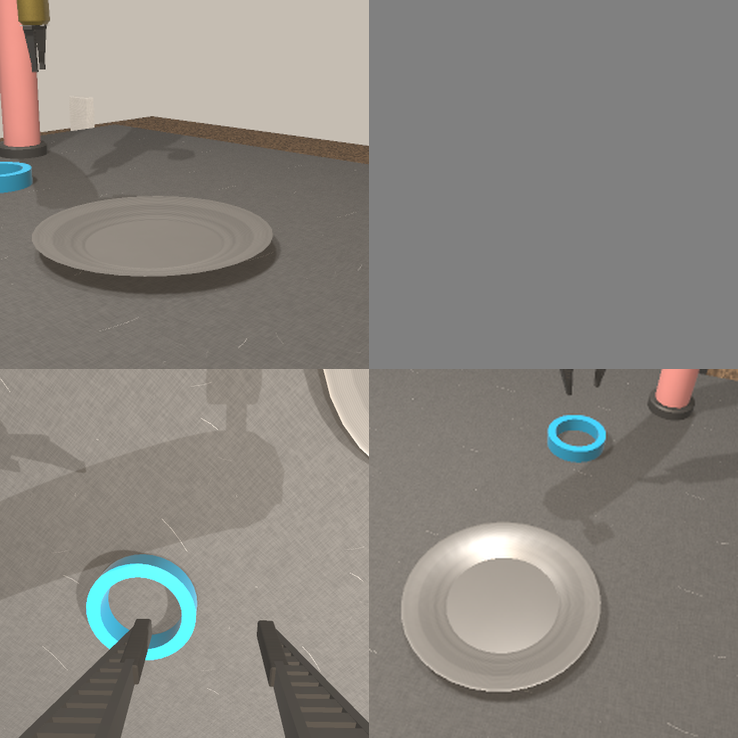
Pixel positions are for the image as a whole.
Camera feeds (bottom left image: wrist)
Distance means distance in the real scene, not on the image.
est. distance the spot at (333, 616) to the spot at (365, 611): 31 mm.
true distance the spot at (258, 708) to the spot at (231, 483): 253 mm.
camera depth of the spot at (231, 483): 266 mm.
